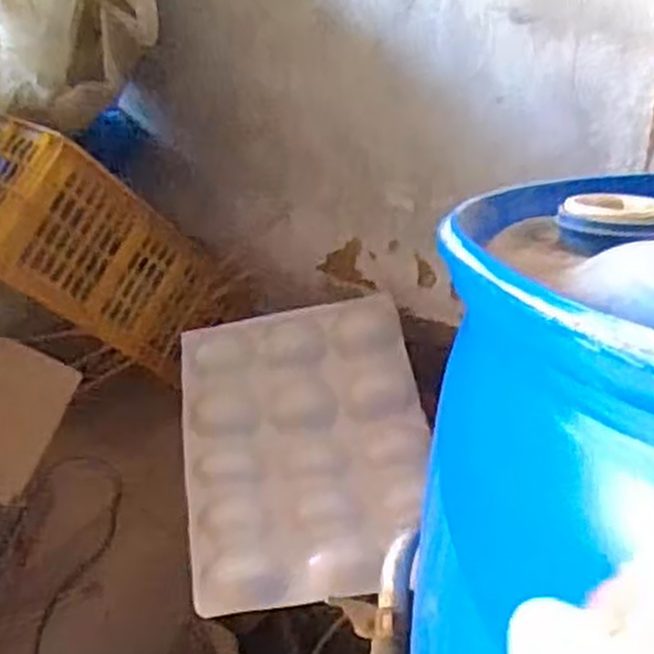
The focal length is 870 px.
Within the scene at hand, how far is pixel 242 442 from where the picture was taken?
3.236ft

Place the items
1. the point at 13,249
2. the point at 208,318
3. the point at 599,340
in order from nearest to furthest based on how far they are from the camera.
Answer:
the point at 599,340 → the point at 13,249 → the point at 208,318

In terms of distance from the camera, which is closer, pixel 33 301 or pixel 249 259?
pixel 33 301

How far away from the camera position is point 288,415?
3.371 feet

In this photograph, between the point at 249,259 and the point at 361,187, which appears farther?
the point at 249,259

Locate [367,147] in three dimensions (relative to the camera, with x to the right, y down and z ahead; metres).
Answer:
(0.049, -0.221, 1.100)

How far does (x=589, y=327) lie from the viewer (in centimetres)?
33.3

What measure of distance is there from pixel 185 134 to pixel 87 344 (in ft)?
1.232

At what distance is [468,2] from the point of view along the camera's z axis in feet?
2.973

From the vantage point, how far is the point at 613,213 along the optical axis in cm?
55.4

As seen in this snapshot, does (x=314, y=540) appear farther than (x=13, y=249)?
No

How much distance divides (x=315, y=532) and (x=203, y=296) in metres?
0.474

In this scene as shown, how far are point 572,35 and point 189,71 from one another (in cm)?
55.9

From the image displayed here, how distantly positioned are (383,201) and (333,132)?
108 millimetres

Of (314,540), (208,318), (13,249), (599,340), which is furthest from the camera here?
(208,318)

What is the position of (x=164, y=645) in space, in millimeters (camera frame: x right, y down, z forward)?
(-200, 393, 1043)

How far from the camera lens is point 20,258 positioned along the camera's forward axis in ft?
3.212

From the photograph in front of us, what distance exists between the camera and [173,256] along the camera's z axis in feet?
3.805

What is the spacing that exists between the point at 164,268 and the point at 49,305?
178mm

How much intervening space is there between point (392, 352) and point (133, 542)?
1.344 feet

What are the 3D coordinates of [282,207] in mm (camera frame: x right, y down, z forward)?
(-63, -166, 1227)

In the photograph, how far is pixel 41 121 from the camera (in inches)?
40.28

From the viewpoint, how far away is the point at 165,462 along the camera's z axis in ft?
3.942
